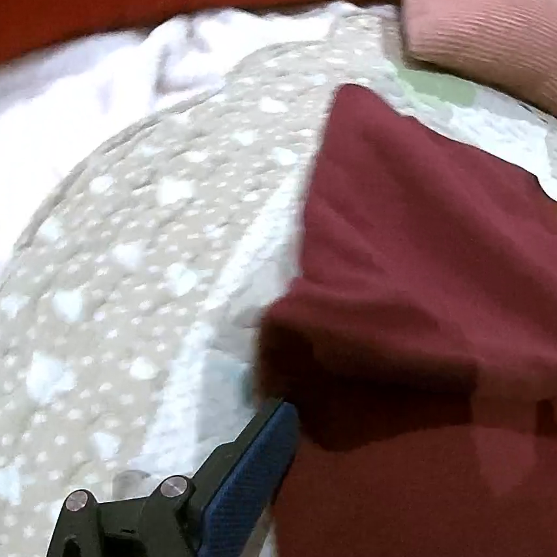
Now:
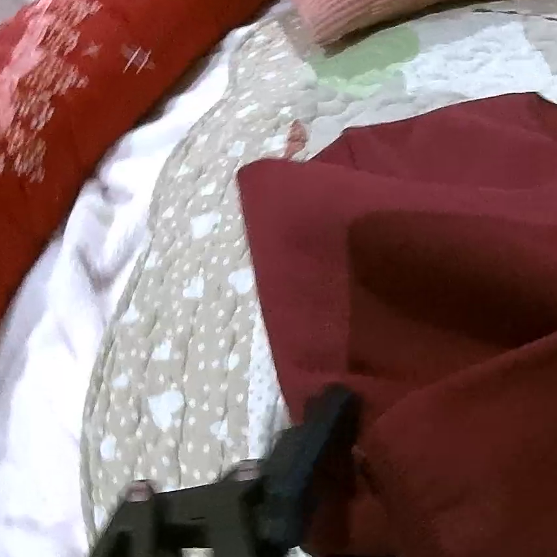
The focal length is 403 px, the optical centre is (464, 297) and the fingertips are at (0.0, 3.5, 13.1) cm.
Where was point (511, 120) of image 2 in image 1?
[513, 181]
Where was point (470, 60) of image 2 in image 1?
[500, 133]
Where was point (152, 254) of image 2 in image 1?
[221, 94]
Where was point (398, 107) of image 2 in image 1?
[441, 129]
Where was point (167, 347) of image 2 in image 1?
[202, 156]
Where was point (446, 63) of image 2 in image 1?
[483, 125]
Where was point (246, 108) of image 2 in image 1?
[335, 59]
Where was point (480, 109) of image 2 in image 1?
[495, 162]
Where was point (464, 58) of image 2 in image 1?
[496, 129]
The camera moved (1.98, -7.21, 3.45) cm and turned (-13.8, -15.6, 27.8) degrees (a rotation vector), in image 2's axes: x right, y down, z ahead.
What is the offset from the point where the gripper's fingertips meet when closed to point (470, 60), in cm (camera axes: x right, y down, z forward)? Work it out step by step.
In image 1: (500, 133)
Lens distortion: too large to triangulate
Depth by eye ≈ 25.2 cm
Right of the camera ≈ 0.5 cm
Down from the camera ≈ -16.9 cm
From the fingertips = (right, down, depth) - fingertips = (0.5, -16.9, 25.2) - (0.0, 3.5, 13.1) = (0.5, -20.4, 12.1) cm
Between the fingers? no
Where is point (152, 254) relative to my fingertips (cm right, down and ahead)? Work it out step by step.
In image 1: (221, 94)
Lens distortion: large, but it mostly cancels out here
Without the rotation = (221, 94) rotated by (13.8, 15.6, -27.8) degrees = (248, 117)
Disparity in y = 117 - 254 = -137 px
Pixels from centre = 117 - 297 = -180 px
Depth = (focal length × move down - pixels from centre × move ahead) / disparity = (403 × (-7.21) - (-180) × 3.45) / (-137) = (-2905.63 - (-621)) / (-137) = -2284.63 / (-137) = 16.7 cm
Right of the camera ≈ -16.7 cm
Down from the camera ≈ -2.3 cm
From the fingertips = (right, down, depth) - fingertips = (-16.7, -2.3, 16.7) - (0.0, 3.5, 13.1) = (-16.7, -5.8, 3.6) cm
Between the fingers? no
